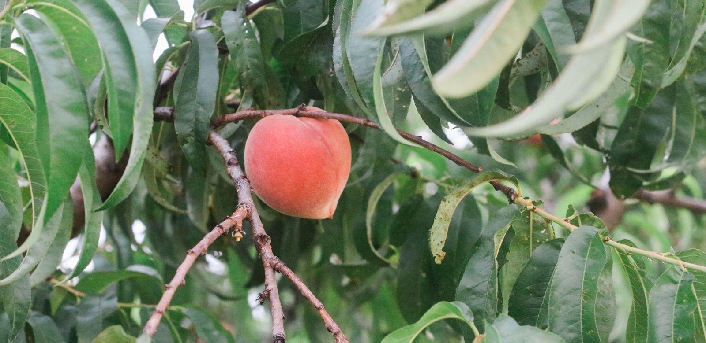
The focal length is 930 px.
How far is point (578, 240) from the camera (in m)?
0.599
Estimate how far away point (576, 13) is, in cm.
69.0
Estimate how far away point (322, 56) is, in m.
0.752
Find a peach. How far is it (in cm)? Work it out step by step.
Position in the image: (298, 164)
Endpoints: (253, 129), (339, 197)
Span in pixels = √((339 − 253)² + (197 − 129)²) = 110 px
True span ≈ 8.0 cm
Depth = focal length × true span / span in pixels = 930 × 8.0 / 110 = 67.6 cm
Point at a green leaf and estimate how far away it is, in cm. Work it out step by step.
Position in the image: (56, 119)
Endpoints: (37, 238), (42, 20)
Span in pixels = √((42 − 37)² + (238 − 20)²) = 218 px
True span ≈ 12.3 cm
Depth = focal length × true span / span in pixels = 930 × 12.3 / 218 = 52.5 cm
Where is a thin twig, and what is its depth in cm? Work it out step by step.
Position in the image: (190, 260)
Endpoints: (143, 330), (242, 205)
Span in pixels = √((242 − 143)² + (330 − 205)²) = 159 px
True span ≈ 9.3 cm
Depth = focal length × true span / span in pixels = 930 × 9.3 / 159 = 54.4 cm
